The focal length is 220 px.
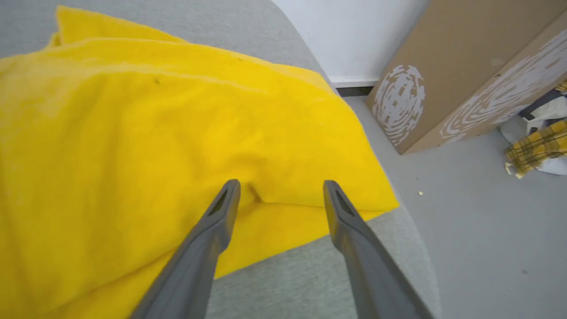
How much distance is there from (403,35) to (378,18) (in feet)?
0.485

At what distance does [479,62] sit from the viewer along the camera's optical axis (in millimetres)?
468

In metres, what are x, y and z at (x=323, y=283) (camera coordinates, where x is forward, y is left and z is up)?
(0.129, -0.025, -0.075)

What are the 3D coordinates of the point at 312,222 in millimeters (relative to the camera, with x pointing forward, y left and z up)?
(144, -20, -42)

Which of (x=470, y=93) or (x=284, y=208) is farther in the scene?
(x=470, y=93)

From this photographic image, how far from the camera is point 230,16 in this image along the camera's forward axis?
29.0cm

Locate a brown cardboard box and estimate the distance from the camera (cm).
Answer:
[464,75], 50.0 cm

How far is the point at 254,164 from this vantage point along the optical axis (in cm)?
13.6

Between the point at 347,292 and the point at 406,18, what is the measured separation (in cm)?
79.0

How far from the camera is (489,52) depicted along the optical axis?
445 mm

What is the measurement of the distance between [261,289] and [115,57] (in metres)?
0.169

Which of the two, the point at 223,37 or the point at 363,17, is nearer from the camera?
the point at 223,37

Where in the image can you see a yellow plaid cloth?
(532, 148)

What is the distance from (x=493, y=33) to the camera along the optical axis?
43.2 centimetres

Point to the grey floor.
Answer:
[487, 222]

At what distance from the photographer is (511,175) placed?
74.6 cm

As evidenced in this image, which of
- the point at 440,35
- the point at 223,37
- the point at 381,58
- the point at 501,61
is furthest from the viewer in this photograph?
the point at 381,58

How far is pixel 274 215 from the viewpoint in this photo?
0.458 feet

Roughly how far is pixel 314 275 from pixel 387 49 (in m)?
0.816

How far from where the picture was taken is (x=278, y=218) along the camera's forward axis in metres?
0.139
